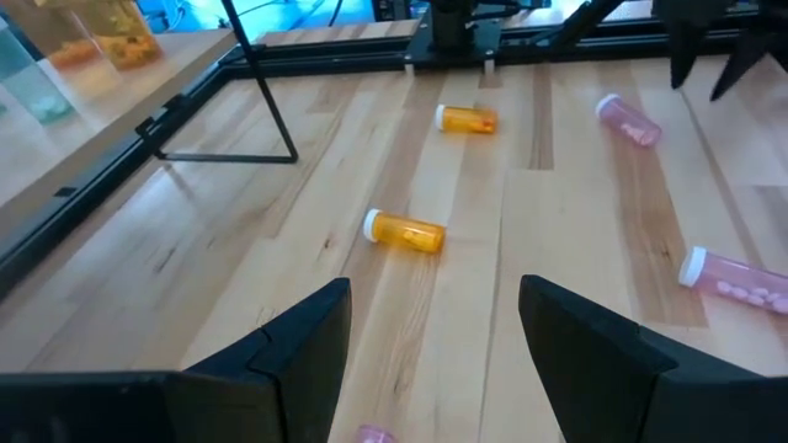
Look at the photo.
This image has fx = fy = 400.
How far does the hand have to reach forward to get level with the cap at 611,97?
0.345m
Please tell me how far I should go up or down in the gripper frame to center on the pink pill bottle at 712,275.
Down by 0.063m
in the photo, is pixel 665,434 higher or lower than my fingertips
Lower
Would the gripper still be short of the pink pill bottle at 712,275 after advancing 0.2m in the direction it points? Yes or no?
No
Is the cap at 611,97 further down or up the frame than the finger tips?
Up
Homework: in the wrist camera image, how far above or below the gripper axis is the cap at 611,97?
Up by 0.040m
